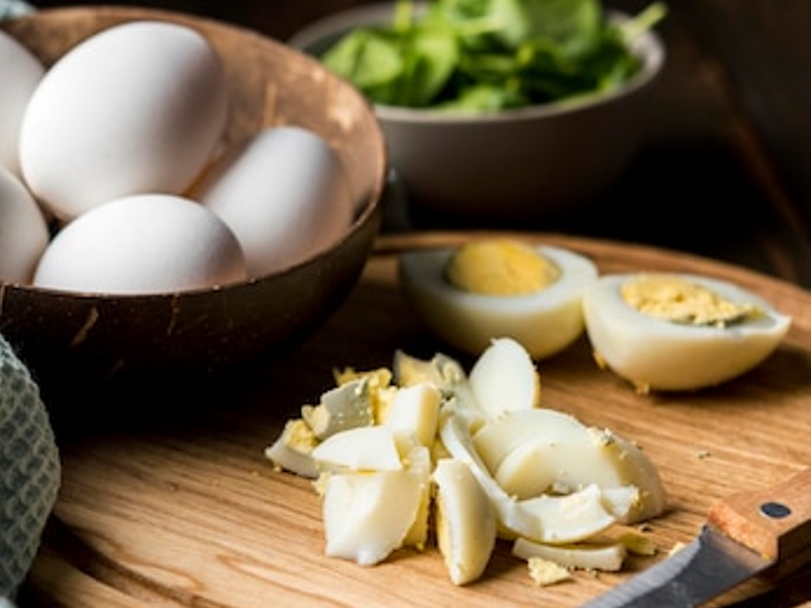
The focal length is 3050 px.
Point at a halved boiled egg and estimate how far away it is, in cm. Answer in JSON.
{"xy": [678, 328], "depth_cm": 86.4}
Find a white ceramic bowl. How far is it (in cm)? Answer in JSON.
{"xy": [510, 141], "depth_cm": 101.6}
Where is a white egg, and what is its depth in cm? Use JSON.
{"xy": [143, 249], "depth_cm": 81.5}
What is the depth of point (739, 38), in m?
1.248
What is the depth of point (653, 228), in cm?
106.3
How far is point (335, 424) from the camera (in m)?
0.817
